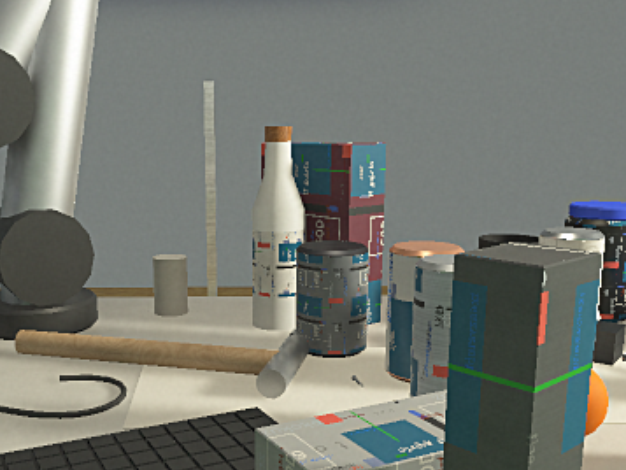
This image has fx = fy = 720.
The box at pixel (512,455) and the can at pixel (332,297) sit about 0.437 m from each other.
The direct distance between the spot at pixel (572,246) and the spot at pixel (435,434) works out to 0.346 m.
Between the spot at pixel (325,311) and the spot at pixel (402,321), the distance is 0.092 m.
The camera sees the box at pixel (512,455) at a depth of 0.286 m.
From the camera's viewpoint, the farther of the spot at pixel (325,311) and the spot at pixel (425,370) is the spot at pixel (325,311).
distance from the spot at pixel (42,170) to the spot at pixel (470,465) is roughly 0.623 m
